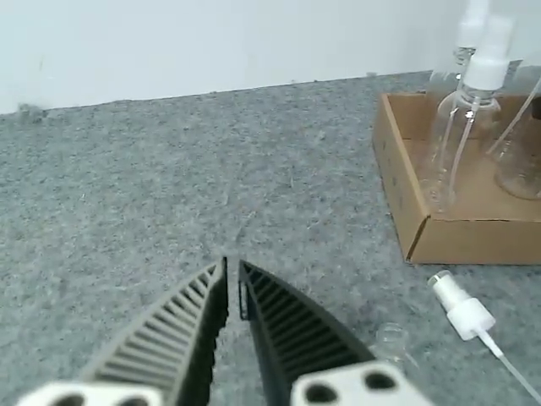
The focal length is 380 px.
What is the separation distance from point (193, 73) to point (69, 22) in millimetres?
160

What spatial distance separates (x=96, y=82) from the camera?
1.727ft

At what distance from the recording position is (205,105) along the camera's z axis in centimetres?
49.7

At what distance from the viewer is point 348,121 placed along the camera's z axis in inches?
18.57

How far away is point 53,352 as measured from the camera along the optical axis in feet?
0.927

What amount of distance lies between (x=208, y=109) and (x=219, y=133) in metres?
0.053

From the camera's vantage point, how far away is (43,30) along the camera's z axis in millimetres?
477

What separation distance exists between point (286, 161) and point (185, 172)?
0.365ft

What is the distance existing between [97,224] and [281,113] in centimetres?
25.1

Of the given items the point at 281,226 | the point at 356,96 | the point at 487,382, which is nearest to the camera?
the point at 487,382

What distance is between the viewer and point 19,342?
28.7 cm

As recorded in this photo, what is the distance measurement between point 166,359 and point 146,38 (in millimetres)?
504

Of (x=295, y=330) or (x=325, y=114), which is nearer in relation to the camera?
(x=295, y=330)

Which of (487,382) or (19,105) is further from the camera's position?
(19,105)

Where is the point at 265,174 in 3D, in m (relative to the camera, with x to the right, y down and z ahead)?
(-0.004, -0.034, 0.406)

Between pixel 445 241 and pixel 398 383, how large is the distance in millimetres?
246

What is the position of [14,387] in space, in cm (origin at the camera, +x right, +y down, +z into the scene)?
(-17.6, 12.6, 26.2)

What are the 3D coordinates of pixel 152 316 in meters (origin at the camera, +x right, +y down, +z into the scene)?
(-0.031, 0.030, 0.103)

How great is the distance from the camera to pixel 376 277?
12.46 inches

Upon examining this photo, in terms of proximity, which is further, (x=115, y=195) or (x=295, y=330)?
(x=115, y=195)

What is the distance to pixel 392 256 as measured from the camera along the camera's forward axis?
331mm

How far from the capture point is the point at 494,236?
28.8 centimetres

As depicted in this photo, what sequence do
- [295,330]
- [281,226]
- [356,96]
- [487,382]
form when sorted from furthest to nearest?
1. [356,96]
2. [281,226]
3. [487,382]
4. [295,330]
